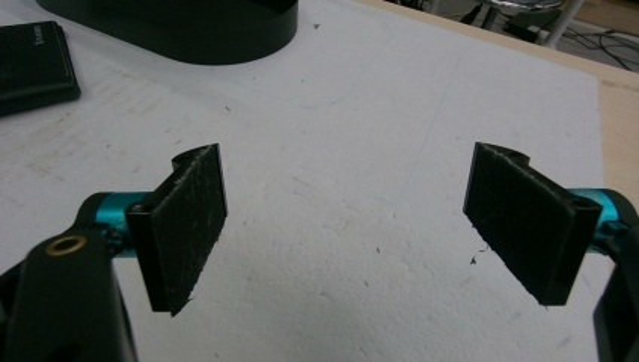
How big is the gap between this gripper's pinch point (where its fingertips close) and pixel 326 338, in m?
0.075

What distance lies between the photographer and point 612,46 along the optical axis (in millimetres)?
1676

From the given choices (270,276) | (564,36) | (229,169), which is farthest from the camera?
(564,36)

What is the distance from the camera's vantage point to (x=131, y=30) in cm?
27.7

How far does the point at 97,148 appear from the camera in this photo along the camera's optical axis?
0.211 metres

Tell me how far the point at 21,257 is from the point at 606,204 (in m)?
0.234

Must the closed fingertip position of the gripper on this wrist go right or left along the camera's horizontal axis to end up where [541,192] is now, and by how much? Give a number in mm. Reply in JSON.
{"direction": "right", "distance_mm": 45}

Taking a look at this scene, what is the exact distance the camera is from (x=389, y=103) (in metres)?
0.262

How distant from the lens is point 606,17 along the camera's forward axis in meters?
1.707

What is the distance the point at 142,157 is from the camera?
8.23 inches

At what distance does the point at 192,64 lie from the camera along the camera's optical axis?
0.911ft

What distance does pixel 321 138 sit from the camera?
0.231 m

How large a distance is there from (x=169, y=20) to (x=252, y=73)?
0.390 feet

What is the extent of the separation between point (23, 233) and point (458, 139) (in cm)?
27.3

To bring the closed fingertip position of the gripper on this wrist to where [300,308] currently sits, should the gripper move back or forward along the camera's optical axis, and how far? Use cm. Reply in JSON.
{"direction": "forward", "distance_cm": 4.4}

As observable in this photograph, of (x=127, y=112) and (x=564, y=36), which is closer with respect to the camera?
(x=127, y=112)

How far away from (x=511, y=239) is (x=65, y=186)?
226 mm

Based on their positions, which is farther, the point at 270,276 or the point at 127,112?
the point at 127,112

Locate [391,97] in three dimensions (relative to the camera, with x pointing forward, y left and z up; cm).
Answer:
(26.7, -5.9, 6.8)

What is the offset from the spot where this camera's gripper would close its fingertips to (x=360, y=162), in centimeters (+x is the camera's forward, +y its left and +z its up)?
(10.7, -1.9, 1.9)

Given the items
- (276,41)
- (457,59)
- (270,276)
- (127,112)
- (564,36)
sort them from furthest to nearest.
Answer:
(564,36) > (457,59) > (276,41) > (127,112) > (270,276)

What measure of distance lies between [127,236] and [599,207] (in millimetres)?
106

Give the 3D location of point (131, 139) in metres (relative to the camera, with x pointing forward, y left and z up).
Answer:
(0.218, 0.125, 0.027)

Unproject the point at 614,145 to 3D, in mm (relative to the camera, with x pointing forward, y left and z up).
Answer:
(248, -225, 27)

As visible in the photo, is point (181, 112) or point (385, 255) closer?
point (385, 255)

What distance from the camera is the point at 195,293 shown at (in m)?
0.158

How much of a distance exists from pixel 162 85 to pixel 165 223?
0.724 ft
